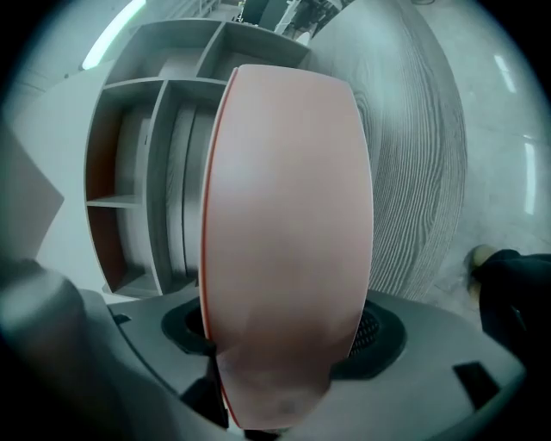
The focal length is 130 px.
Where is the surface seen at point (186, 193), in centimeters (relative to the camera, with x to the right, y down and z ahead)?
(-28.0, -8.4, 35.8)

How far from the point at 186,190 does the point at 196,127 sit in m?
0.20

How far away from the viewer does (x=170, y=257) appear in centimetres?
37.4

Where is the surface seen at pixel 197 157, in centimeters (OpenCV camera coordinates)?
(-23.8, -19.2, 34.0)

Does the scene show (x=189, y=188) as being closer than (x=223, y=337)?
No

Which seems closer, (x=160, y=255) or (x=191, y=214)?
(x=160, y=255)

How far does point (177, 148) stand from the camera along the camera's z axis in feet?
0.98

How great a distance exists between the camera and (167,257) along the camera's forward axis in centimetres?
35.4

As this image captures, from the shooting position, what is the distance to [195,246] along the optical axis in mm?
413

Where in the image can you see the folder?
(288, 216)

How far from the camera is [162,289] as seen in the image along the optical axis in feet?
0.95

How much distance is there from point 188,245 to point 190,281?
0.14m

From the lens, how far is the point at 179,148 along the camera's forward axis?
0.30 meters

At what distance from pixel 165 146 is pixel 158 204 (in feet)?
0.52

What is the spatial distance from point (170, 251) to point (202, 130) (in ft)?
1.34

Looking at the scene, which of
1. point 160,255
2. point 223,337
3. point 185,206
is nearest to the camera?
point 223,337

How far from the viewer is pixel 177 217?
1.174ft

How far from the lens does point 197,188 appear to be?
0.37 metres
